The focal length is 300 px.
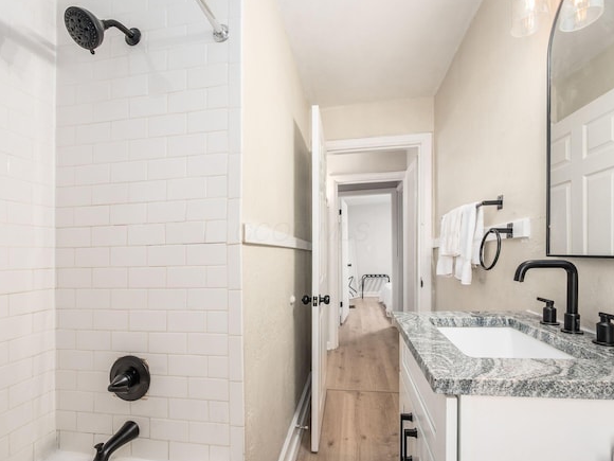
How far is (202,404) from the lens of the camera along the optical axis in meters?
1.01

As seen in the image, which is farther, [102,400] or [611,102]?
[102,400]

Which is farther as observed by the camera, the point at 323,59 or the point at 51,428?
the point at 323,59

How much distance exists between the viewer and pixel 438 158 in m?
2.35

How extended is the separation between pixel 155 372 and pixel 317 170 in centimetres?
126

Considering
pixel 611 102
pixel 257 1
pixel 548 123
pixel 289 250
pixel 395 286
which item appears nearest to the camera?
pixel 611 102

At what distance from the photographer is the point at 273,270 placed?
1.38 metres

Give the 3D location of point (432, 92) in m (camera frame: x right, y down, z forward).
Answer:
(1.00, -1.10, 2.43)

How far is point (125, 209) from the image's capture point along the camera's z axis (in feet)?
3.53

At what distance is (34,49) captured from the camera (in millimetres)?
1060

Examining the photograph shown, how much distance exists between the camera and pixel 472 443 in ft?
1.91

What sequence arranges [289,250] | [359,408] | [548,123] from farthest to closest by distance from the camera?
[359,408] → [289,250] → [548,123]

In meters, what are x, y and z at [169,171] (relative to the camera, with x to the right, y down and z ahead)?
(-0.49, -0.21, 1.05)

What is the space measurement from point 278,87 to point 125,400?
1519mm

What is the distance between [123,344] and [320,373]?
1255 mm

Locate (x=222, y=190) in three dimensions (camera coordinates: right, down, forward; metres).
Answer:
(-0.29, -0.14, 1.02)

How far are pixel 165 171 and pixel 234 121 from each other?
1.00ft

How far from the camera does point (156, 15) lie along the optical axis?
3.52 feet

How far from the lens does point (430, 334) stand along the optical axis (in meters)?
0.85

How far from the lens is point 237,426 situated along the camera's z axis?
997mm

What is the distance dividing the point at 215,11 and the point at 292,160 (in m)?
0.93

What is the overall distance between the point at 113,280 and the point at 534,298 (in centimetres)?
154

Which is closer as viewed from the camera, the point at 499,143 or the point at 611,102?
the point at 611,102
